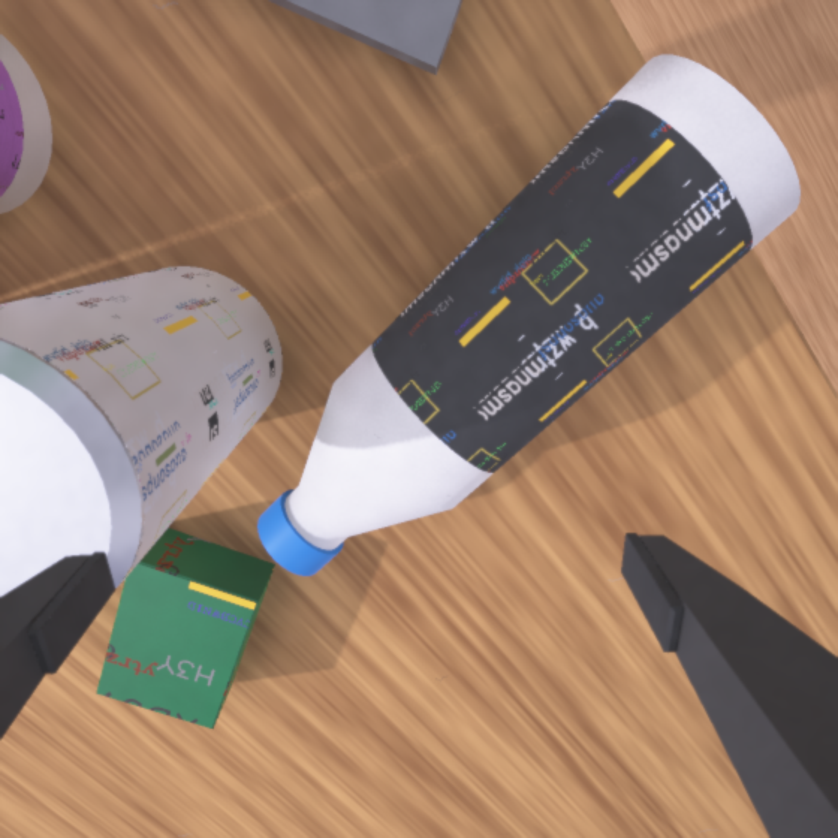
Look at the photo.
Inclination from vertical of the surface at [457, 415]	88 deg
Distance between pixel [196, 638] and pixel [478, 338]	17.3 centimeters
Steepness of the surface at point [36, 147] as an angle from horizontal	90 deg
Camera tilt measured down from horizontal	70 deg
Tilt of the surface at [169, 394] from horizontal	90 deg
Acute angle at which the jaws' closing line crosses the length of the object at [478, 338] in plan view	43 deg
